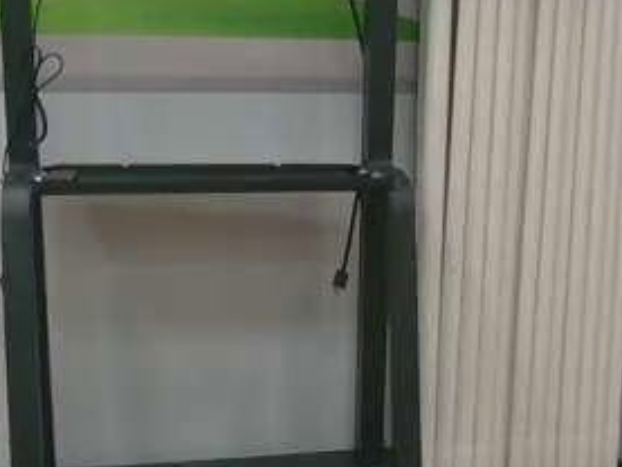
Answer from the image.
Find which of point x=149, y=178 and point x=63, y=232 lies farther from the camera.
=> It would be point x=63, y=232.
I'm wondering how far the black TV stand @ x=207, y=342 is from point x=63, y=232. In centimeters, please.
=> Looks like 30 cm.
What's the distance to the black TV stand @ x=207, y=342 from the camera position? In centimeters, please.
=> The black TV stand @ x=207, y=342 sits about 148 cm away.
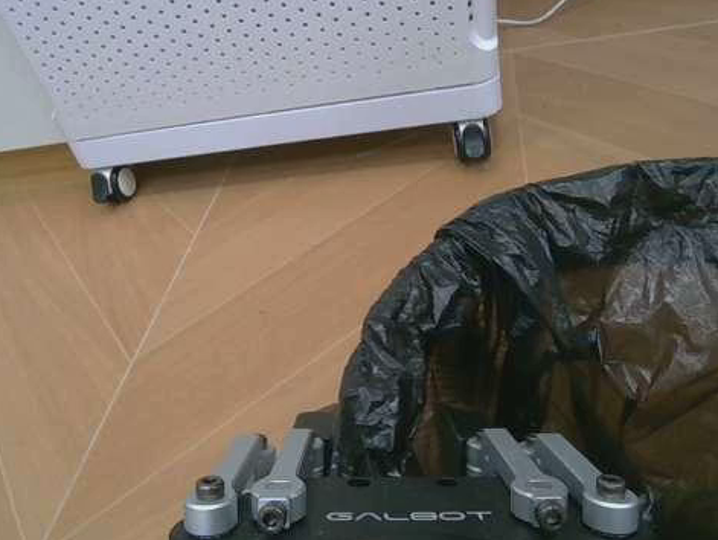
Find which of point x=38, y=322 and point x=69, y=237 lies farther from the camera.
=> It would be point x=69, y=237.
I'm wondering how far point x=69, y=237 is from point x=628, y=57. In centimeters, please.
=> Looks like 81 cm.
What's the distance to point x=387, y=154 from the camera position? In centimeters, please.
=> Point x=387, y=154 sits about 79 cm away.
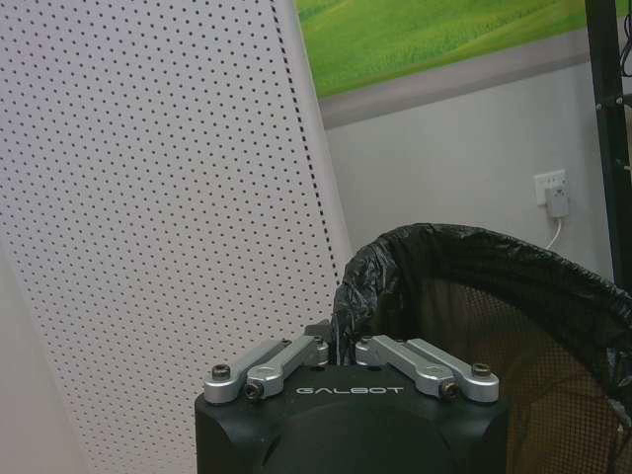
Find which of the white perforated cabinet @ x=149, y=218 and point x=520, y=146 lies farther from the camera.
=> It would be point x=520, y=146.
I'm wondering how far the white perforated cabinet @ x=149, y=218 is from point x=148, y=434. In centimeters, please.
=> Looks like 38 cm.
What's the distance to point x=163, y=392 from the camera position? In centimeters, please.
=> Point x=163, y=392 sits about 65 cm away.
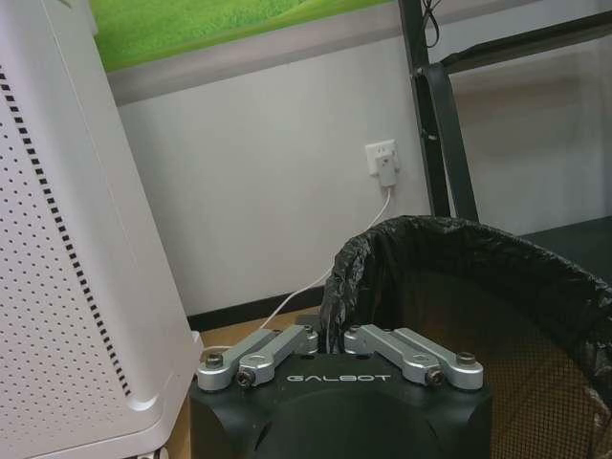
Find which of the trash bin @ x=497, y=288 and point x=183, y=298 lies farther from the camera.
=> It would be point x=183, y=298.
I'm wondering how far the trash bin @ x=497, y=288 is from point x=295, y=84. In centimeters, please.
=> Looks like 87 cm.
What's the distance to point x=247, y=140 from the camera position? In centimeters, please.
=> Point x=247, y=140 sits about 103 cm away.
